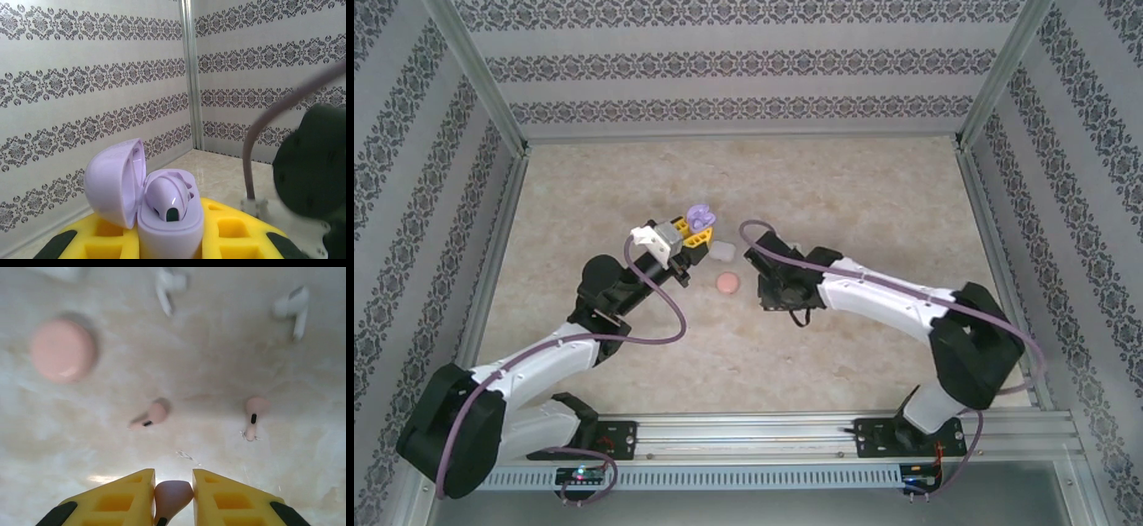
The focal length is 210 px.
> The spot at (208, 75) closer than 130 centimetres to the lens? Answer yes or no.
yes
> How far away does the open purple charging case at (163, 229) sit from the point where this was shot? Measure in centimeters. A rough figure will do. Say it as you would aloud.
six centimetres
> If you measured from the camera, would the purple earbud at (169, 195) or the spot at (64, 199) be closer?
the purple earbud at (169, 195)
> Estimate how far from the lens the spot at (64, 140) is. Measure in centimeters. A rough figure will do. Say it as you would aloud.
fifty-four centimetres
